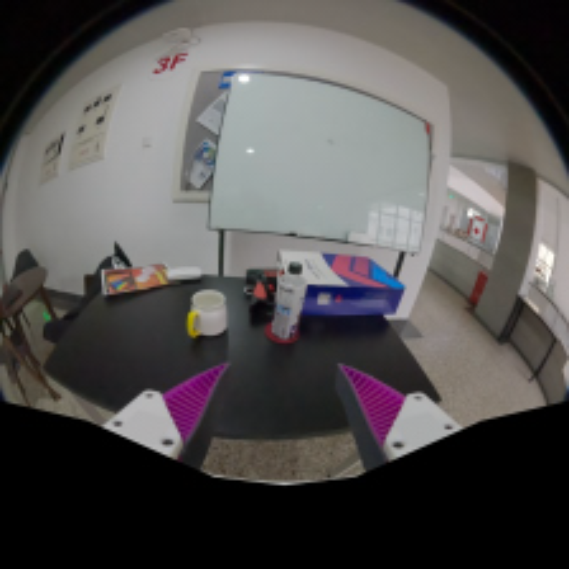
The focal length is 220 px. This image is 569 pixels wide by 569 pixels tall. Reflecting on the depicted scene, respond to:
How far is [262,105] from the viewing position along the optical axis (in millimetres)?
817

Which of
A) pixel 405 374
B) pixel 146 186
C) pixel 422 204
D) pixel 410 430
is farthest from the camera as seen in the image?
pixel 146 186

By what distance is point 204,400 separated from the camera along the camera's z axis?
0.106 meters

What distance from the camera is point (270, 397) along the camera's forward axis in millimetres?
383

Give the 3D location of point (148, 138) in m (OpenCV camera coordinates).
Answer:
(-0.953, -1.016, 1.060)

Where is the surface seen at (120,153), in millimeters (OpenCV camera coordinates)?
(-1216, -963, 1055)

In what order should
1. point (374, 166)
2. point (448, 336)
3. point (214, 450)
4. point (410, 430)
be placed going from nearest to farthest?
point (410, 430)
point (214, 450)
point (374, 166)
point (448, 336)

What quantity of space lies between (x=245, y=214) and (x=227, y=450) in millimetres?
1192

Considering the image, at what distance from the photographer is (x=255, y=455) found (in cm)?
85.9

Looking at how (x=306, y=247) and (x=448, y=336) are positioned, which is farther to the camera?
(x=448, y=336)

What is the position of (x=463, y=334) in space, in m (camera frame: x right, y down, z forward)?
(2.299, 0.647, 2.089)

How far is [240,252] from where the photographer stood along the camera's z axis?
59.46 inches

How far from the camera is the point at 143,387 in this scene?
33.2cm

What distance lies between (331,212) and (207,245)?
0.895 meters

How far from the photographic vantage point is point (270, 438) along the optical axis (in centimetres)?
31.1

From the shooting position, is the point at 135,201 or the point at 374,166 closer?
the point at 374,166

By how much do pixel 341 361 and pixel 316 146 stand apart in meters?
0.955

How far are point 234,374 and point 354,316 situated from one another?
432 mm

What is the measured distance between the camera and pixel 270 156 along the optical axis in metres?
0.921

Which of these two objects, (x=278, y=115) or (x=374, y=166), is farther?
(x=374, y=166)

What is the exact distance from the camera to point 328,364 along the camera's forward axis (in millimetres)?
484

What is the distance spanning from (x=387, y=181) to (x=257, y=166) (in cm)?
68.6

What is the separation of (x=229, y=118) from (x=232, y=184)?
356mm
